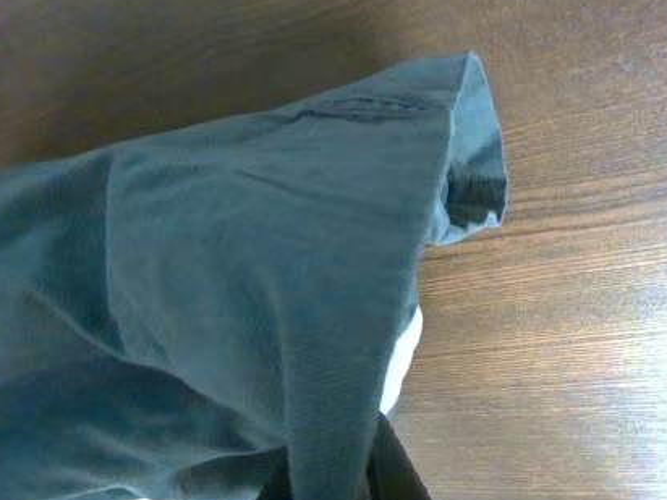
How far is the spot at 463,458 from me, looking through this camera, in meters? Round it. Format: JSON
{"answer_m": 0.38}
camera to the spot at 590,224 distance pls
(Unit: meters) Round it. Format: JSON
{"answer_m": 0.32}
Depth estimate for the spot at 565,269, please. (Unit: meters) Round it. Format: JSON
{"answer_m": 0.33}
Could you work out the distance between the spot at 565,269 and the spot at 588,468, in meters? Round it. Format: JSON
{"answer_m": 0.14}
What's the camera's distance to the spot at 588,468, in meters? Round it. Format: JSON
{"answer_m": 0.35}
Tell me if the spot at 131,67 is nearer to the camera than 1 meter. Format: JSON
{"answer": true}
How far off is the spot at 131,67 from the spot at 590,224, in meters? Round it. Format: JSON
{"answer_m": 0.36}
